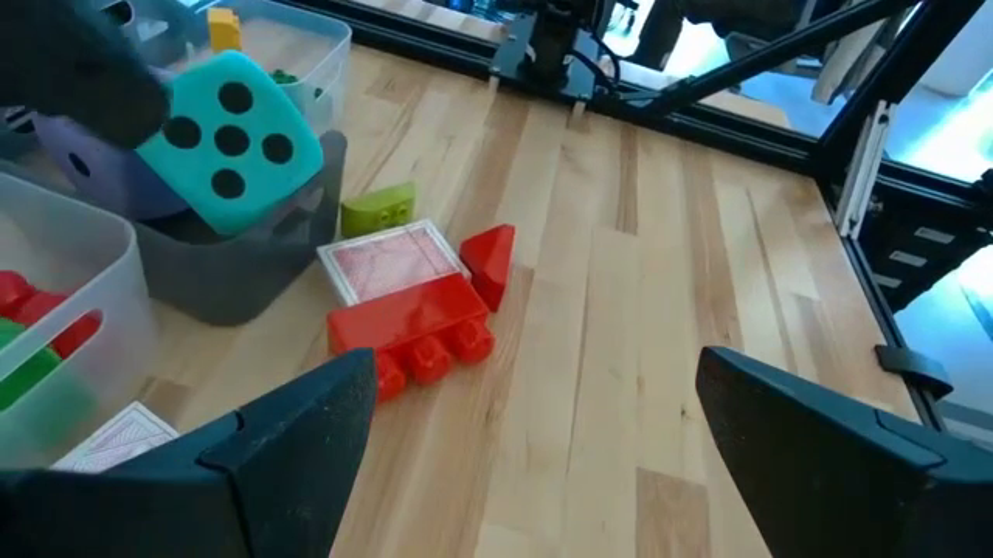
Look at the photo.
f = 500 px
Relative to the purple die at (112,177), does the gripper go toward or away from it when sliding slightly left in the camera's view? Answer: toward
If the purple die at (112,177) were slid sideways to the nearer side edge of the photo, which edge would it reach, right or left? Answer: left
